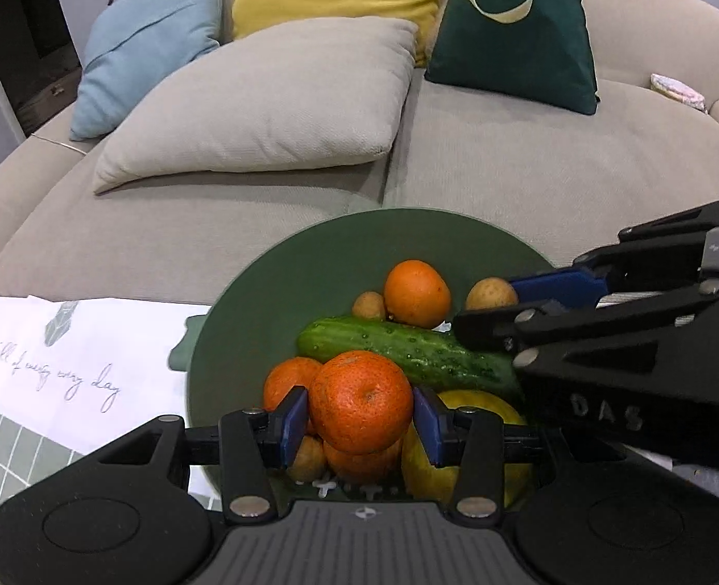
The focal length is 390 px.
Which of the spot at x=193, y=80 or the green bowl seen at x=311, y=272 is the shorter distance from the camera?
the green bowl seen at x=311, y=272
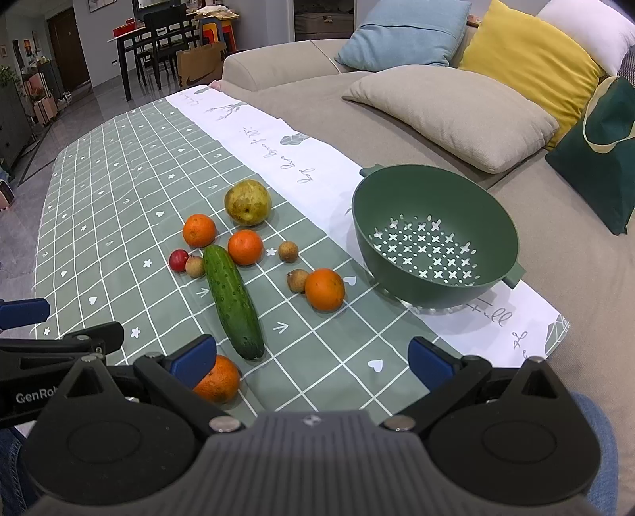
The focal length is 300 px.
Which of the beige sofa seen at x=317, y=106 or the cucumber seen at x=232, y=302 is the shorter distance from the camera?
the cucumber
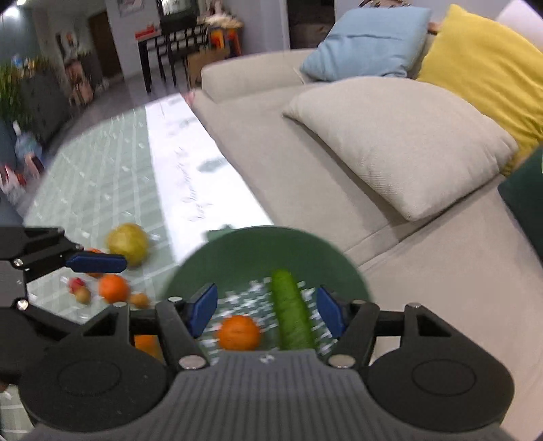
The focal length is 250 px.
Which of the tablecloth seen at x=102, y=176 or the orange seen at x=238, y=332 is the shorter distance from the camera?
the orange
